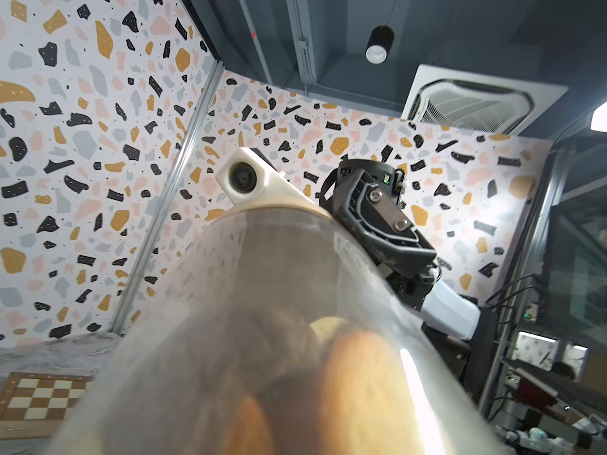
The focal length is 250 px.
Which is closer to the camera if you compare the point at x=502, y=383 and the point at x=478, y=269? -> The point at x=502, y=383
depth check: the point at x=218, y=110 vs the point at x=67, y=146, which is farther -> The point at x=218, y=110
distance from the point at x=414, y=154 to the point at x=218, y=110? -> 664 mm
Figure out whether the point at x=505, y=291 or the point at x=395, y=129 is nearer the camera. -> The point at x=505, y=291
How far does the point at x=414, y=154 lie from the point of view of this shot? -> 799 mm
